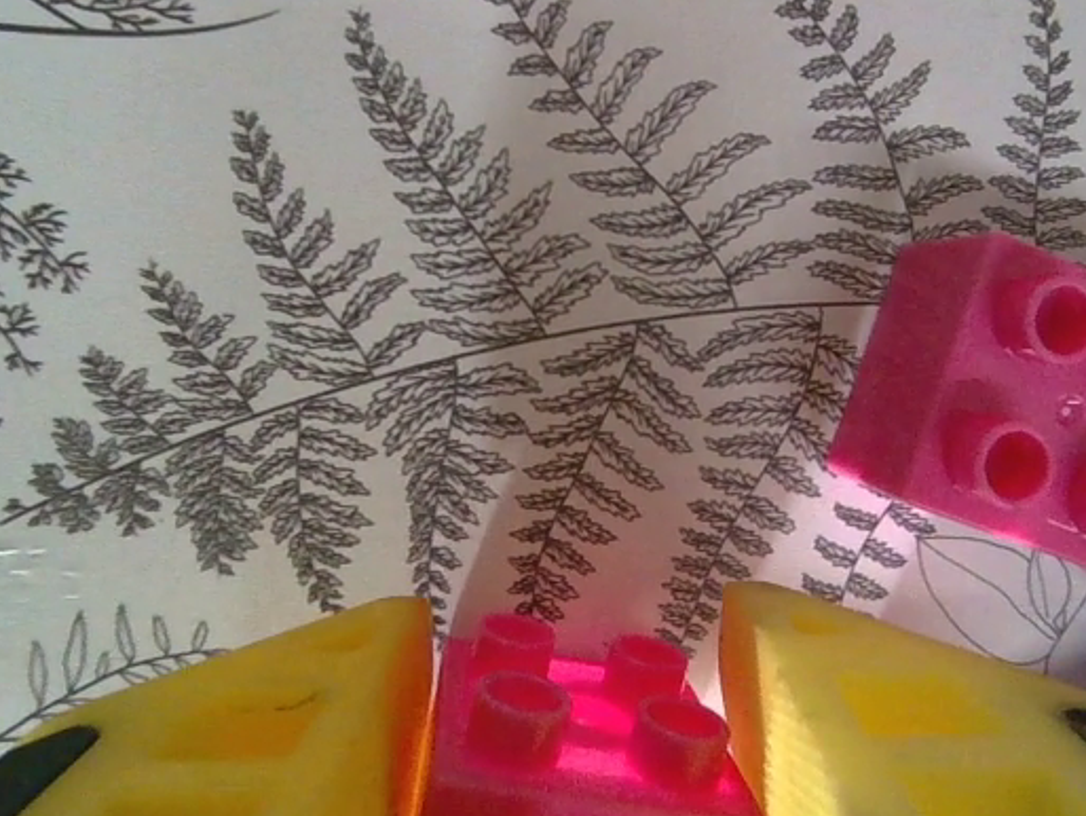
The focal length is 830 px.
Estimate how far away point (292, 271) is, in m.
0.098
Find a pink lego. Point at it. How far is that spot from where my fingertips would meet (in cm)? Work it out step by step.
Where the fingertips would meet: at (576, 630), depth ≈ 9.4 cm
Pink lego: at (550, 745), depth ≈ 7.4 cm
Ahead = object depth − fingertip depth = 7.4 − 9.4 = -2.0 cm
Right of the fingertips ≈ -0.3 cm
Down from the fingertips ≈ 0.3 cm
Straight-line distance = √(ahead² + right² + down²) = √((-2.0)² + (-0.3)² + 0.3²) = 2.0 cm
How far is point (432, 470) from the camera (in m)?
0.101
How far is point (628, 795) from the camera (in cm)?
7.3
